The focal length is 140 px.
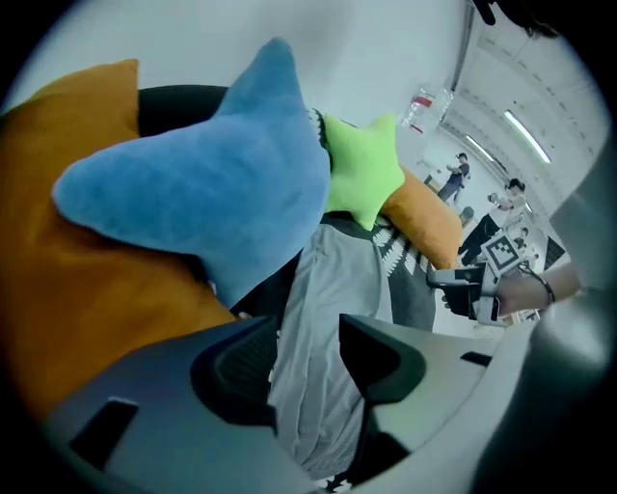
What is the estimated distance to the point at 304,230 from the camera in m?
0.192

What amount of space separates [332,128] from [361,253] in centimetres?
34.0

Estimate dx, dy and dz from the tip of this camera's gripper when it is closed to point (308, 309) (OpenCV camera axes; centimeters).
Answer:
(-0.7, 6.8, 14.5)

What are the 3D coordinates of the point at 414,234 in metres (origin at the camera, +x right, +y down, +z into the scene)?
(0.386, -0.032, 0.456)

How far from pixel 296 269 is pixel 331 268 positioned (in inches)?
3.28

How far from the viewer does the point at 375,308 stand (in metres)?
0.296

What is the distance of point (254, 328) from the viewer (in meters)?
0.069

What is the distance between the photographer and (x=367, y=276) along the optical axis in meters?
0.349

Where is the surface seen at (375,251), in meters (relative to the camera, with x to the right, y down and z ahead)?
(0.209, 0.023, 0.420)

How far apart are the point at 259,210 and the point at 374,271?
34.7 centimetres

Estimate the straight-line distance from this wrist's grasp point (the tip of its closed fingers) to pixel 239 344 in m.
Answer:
0.069

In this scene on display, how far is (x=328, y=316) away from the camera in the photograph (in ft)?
0.847

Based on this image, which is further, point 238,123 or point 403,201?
point 403,201

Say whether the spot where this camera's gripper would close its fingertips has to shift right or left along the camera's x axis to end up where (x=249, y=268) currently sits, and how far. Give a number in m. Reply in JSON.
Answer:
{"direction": "left", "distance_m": 0.077}

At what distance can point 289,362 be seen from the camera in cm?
18.7

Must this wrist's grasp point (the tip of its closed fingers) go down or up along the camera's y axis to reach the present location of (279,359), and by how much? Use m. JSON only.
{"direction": "down", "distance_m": 0.126}

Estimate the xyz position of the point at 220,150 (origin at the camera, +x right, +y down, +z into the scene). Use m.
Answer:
(-0.057, -0.062, 0.077)

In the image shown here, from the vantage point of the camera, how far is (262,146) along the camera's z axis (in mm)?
96

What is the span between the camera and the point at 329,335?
234mm

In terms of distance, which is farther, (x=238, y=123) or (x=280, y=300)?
(x=280, y=300)

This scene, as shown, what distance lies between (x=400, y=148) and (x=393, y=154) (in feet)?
2.883

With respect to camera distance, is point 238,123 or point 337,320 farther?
point 337,320

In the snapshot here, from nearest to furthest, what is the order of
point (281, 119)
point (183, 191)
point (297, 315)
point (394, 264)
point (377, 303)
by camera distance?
point (183, 191) < point (281, 119) < point (297, 315) < point (377, 303) < point (394, 264)

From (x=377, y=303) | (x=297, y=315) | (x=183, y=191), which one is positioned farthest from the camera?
(x=377, y=303)

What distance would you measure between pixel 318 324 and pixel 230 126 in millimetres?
292

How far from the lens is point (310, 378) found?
0.592 feet

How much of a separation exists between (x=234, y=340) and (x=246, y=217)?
9.3cm
